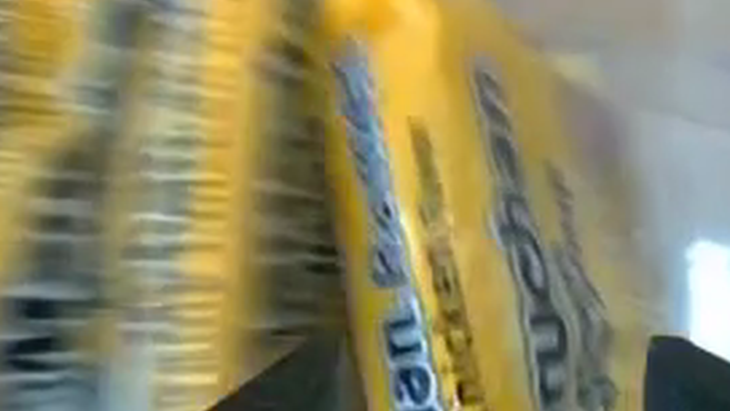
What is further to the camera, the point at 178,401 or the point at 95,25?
the point at 95,25

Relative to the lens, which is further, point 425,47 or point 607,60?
point 607,60

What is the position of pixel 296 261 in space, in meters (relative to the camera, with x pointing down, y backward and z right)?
(0.009, -0.133, -0.010)

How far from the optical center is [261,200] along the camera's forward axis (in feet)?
0.428

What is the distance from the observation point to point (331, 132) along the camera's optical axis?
0.136 metres

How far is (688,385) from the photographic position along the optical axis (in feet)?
0.290

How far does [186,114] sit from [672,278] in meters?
0.145

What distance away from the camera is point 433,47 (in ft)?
0.431

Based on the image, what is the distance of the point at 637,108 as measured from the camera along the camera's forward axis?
9.22 inches

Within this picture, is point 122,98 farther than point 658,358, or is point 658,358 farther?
point 122,98

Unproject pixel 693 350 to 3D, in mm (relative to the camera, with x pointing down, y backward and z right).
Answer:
(17, -98, 38)

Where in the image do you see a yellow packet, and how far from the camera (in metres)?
(476, 347), 0.126 metres

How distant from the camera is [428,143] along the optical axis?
12.9 centimetres

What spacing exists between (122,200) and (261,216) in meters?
0.025

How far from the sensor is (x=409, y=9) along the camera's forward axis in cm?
13.2

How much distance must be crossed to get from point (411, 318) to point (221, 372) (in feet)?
0.092

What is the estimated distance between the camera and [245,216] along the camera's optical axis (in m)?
0.129

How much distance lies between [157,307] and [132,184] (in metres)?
0.021
